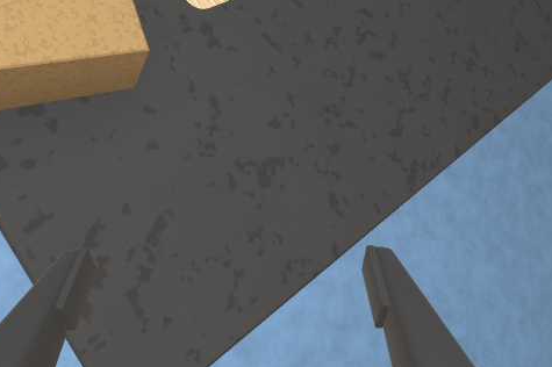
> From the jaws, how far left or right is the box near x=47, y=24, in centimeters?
left by 8.3 cm
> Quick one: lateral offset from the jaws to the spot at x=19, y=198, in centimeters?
left by 10.9 cm
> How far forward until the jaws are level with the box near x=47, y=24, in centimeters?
10.6 cm
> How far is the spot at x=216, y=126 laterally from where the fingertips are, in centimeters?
left by 1.8 cm
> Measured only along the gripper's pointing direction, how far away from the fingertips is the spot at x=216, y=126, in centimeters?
14.4 cm
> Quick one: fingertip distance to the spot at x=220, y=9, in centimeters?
20.9 cm
